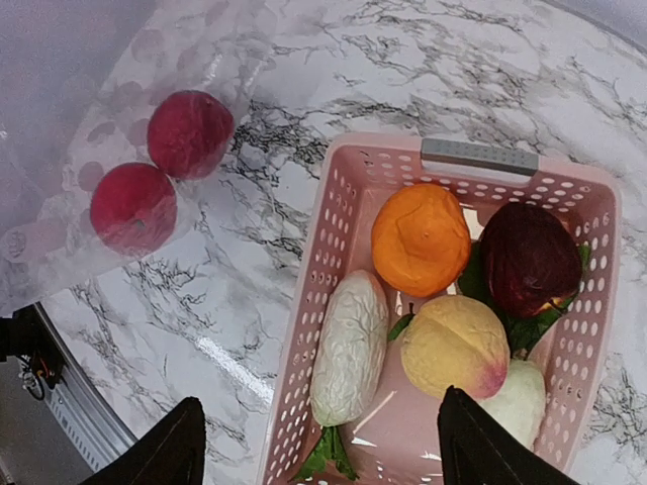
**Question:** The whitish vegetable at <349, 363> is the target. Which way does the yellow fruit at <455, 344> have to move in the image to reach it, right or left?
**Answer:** Left

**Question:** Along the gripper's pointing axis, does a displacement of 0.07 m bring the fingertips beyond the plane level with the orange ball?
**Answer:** No

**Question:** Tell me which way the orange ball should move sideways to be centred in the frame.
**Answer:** Left

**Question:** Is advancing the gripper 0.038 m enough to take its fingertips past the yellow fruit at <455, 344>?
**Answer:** No

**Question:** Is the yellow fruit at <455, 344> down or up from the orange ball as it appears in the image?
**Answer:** Down

